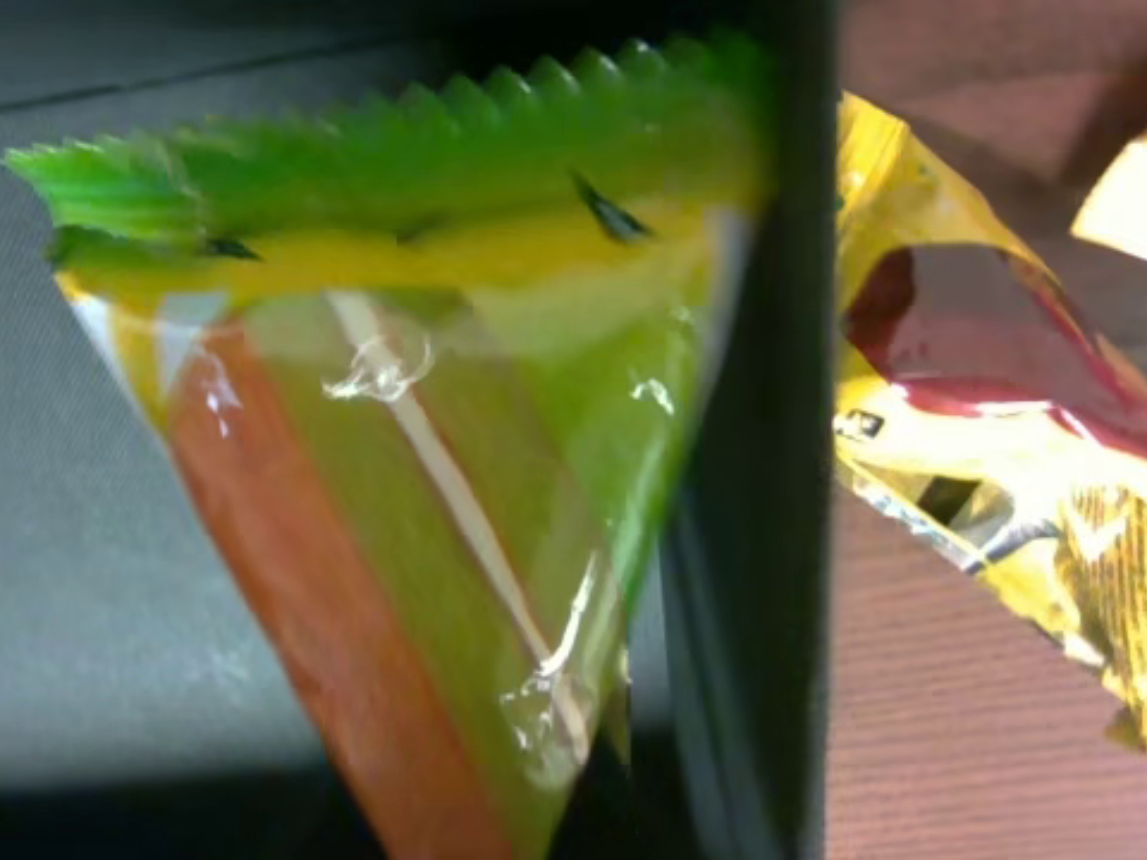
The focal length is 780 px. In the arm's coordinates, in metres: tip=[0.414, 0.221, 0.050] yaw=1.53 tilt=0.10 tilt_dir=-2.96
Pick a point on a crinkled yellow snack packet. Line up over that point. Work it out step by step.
Crinkled yellow snack packet: pixel (1011, 443)
Going straight down, the gripper lands at: (473, 509)
Error right in the image ≈ 0.077 m
Error up in the image ≈ 0.026 m
Image right, in the arm's axes = (cos(yaw), sin(yaw)) = (cos(1.53), sin(1.53)) = (0.041, 0.999)
Image up, in the arm's axes = (-sin(yaw), cos(yaw)) = (-0.999, 0.041)
Move = error right × image right + error up × image up = 0.077 × (0.041, 0.999) + 0.026 × (-0.999, 0.041) = (-0.023, 0.078) m
Target = tip + move = (0.414, 0.221) + (-0.023, 0.078) = (0.391, 0.299) m
Length of the move = √((-0.023)² + 0.078²) = 0.081 m
Lined up before moving (within 0.02 m)? 0.081 ≥ 0.02, so no
